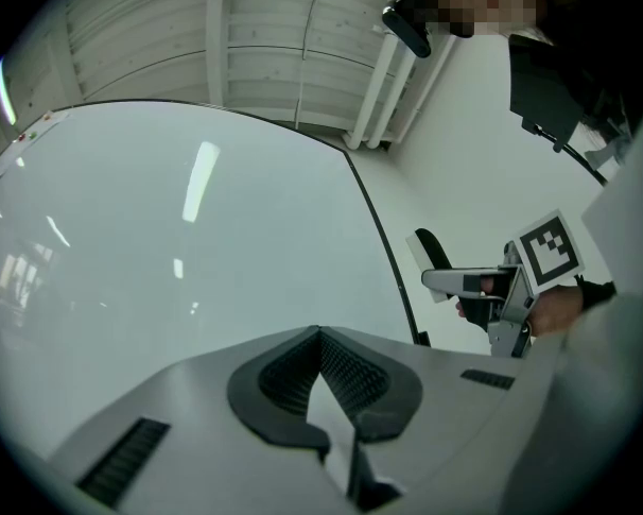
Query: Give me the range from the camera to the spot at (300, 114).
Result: Approximately 1.053m
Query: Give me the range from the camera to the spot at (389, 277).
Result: Approximately 0.282m
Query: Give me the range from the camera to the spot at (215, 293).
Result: Approximately 0.147m
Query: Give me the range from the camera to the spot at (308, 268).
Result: Approximately 0.215m
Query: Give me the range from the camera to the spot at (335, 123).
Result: Approximately 1.167m
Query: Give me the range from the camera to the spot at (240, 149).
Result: Approximately 0.259m
